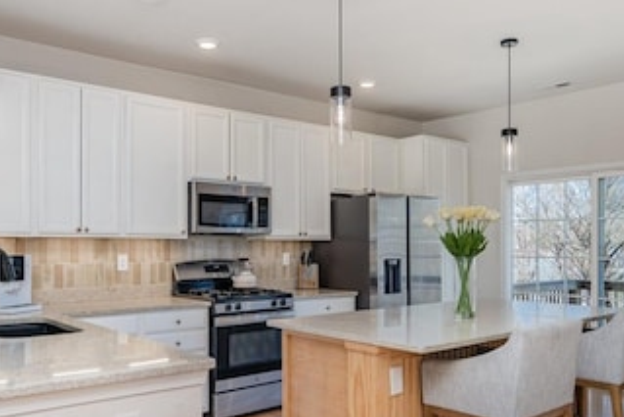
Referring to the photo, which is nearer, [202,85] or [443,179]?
[202,85]

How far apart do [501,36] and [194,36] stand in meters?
2.03

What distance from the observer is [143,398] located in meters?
1.83

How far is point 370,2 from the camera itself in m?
3.43

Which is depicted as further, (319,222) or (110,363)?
(319,222)

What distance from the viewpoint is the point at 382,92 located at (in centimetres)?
542

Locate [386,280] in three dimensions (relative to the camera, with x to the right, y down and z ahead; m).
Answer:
(0.63, 0.63, 5.07)

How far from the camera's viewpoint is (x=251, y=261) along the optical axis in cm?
507

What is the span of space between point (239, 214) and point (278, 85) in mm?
1263

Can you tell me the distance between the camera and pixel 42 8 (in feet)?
11.3

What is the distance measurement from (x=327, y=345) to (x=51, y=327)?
135 centimetres

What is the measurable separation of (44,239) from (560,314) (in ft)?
11.0

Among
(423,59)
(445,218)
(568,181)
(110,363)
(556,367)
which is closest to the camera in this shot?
(110,363)

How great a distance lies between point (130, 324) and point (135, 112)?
4.94 feet

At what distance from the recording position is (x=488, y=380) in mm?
2447

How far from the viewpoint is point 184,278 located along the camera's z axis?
4574 mm

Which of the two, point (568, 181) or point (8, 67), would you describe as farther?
point (568, 181)

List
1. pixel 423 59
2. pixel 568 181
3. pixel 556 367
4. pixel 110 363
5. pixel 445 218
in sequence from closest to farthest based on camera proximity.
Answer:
pixel 110 363 → pixel 556 367 → pixel 445 218 → pixel 423 59 → pixel 568 181

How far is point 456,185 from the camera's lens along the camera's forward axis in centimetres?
604

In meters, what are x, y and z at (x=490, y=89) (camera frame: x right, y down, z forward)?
(1.55, -1.04, 5.33)

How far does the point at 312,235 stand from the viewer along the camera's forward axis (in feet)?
17.0

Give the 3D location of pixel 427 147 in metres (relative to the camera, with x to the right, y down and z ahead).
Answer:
(1.10, -0.57, 5.77)

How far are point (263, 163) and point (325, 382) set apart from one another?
2.37 m
